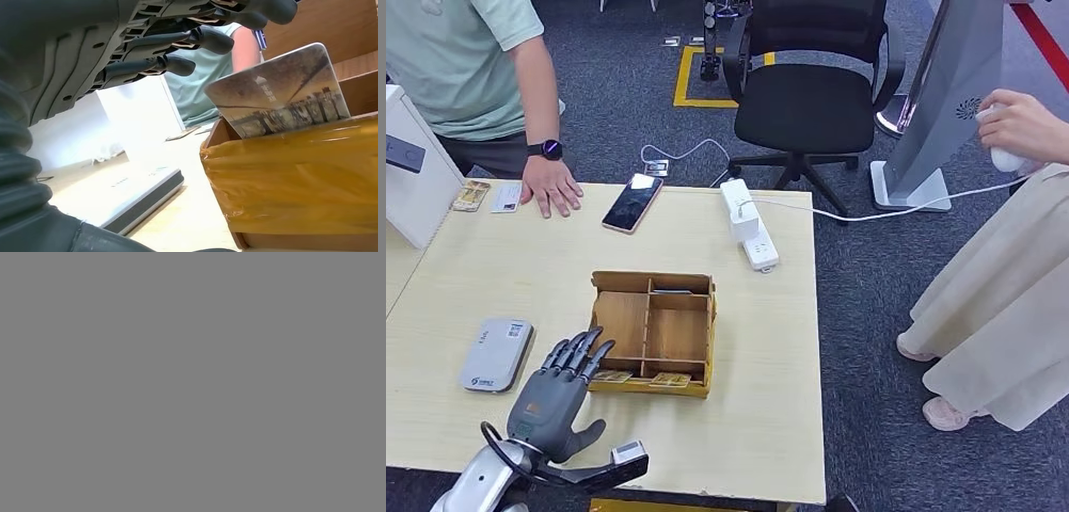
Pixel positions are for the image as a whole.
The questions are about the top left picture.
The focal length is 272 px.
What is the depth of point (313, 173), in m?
0.124
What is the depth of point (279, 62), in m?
0.099
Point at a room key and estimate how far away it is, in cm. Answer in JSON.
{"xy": [277, 90], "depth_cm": 11.0}
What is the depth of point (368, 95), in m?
0.130
